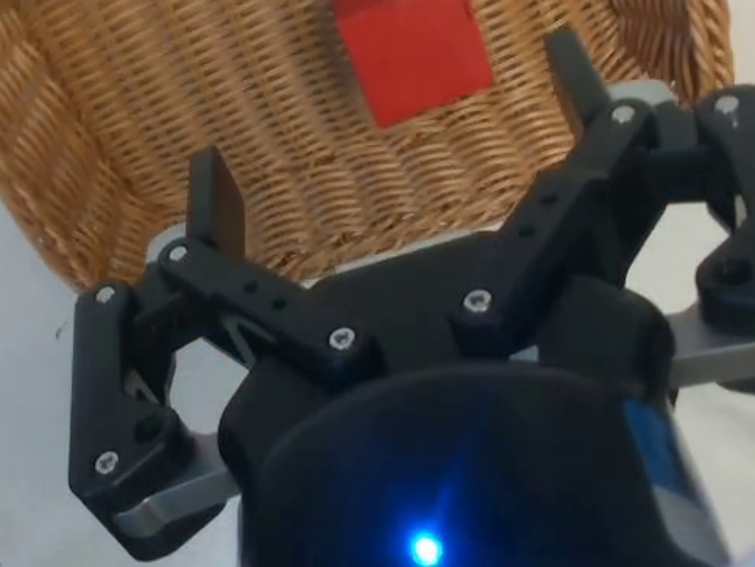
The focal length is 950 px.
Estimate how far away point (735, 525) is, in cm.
61.3
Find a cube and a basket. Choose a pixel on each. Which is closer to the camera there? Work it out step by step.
Cube: at (411, 30), depth ≈ 35.7 cm
Basket: at (3, 60), depth ≈ 40.5 cm
Depths: 35.7 < 40.5
Closer: cube
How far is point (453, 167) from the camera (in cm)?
43.4
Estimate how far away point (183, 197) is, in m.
0.463
